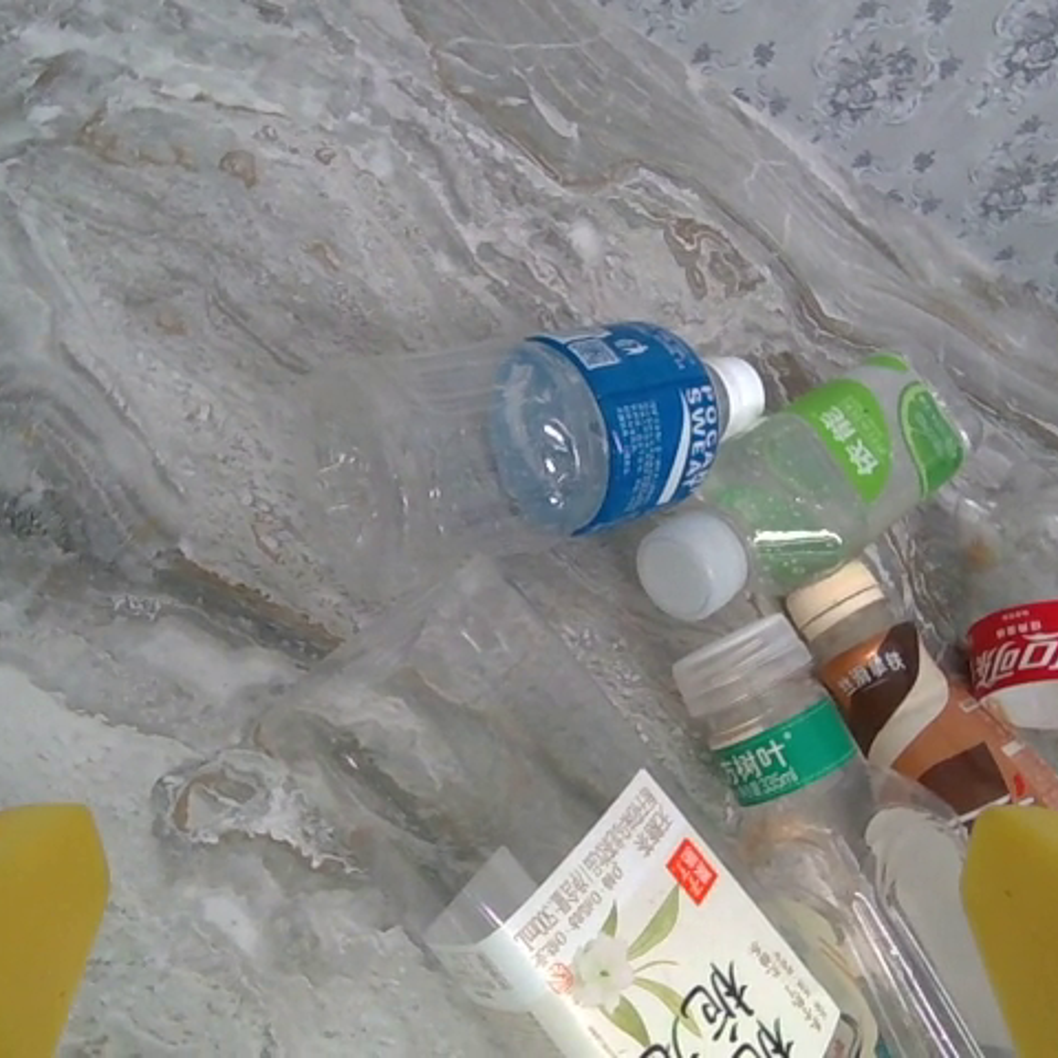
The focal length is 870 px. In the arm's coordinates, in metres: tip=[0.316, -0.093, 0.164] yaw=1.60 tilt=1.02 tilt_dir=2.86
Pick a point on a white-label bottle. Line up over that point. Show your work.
White-label bottle: at (686, 937)
Going straight down, the gripper lands at: (261, 932)
Gap right in the image ≈ 0.089 m
Gap up in the image ≈ -0.002 m
Image right, in the arm's axes = (cos(yaw), sin(yaw)) = (cos(1.60), sin(1.60)) = (-0.029, 1.000)
Image up, in the arm's axes = (-sin(yaw), cos(yaw)) = (-1.000, -0.029)
Move = gap right × image right + gap up × image up = 0.089 × (-0.029, 1.000) + (-0.002) × (-1.000, -0.029) = (-0.001, 0.089) m
Target = tip + move = (0.316, -0.093) + (-0.001, 0.089) = (0.315, -0.004) m
Distance to move = √((-0.001)² + 0.089²) = 0.089 m
Lined up already (within 0.02 m)? 0.089 ≥ 0.02, so no
